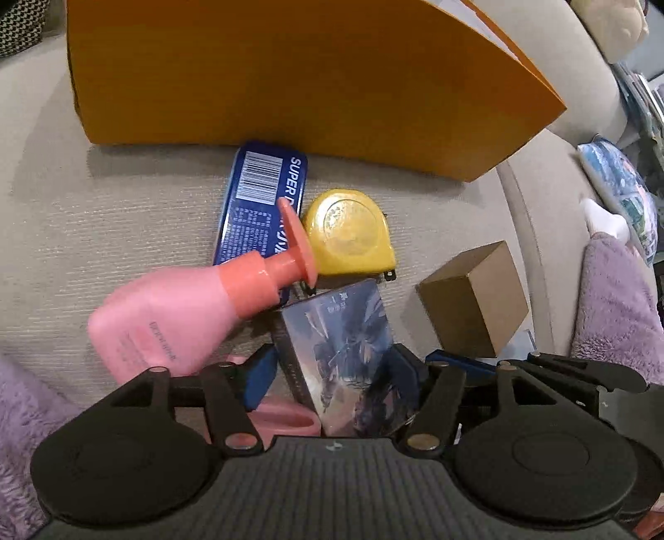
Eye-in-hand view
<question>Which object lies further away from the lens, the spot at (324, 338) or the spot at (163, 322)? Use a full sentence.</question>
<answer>Comparing the spot at (163, 322) and the spot at (324, 338), the more distant object is the spot at (324, 338).</answer>
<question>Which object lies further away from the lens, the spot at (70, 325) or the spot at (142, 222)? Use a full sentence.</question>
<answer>Comparing the spot at (142, 222) and the spot at (70, 325), the more distant object is the spot at (142, 222).</answer>
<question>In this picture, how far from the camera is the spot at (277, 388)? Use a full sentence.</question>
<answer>The camera sees the spot at (277, 388) at a depth of 14.9 cm.</answer>
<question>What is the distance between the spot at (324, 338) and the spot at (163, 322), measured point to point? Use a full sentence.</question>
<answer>The real-world distance between the spot at (324, 338) and the spot at (163, 322) is approximately 6.9 cm.</answer>
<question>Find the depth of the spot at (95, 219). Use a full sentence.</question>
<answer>From where the picture was taken, the spot at (95, 219) is about 12.7 cm away.</answer>
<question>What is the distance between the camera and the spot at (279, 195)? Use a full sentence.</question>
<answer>The distance from the camera to the spot at (279, 195) comes out to 15.8 cm.</answer>
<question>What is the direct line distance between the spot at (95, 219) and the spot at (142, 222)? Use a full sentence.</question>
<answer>The spot at (95, 219) and the spot at (142, 222) sit about 2.9 cm from each other.</answer>
